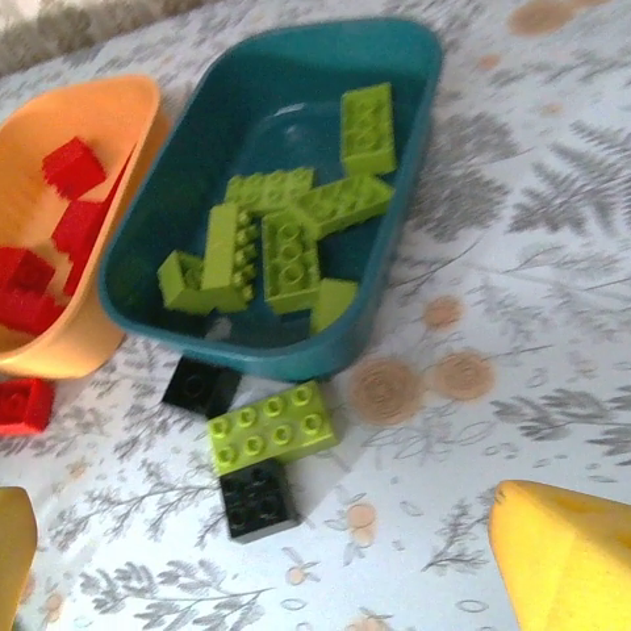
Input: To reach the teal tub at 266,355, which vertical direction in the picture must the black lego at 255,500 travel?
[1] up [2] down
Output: [1]
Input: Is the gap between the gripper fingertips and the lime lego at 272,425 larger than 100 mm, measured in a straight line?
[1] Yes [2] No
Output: [1]
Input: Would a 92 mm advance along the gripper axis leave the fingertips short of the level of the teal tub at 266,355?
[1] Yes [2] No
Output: [1]
